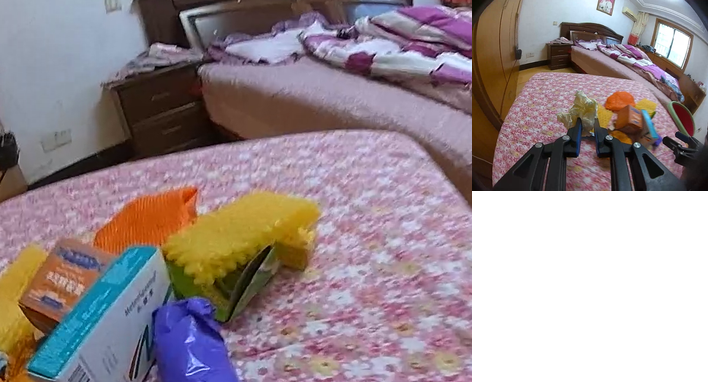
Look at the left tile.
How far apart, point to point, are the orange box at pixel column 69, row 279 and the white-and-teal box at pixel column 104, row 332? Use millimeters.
roughly 49 mm
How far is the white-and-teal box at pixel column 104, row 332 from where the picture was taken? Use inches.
Somewhere near 5.4 in.
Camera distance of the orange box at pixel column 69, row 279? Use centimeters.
Looks like 17.1 cm.
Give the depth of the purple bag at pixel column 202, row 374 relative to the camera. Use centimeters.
It's roughly 13.6 cm from the lens.
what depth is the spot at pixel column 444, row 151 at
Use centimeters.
It's 64.8 cm away.
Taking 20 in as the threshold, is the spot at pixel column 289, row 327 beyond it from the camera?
no
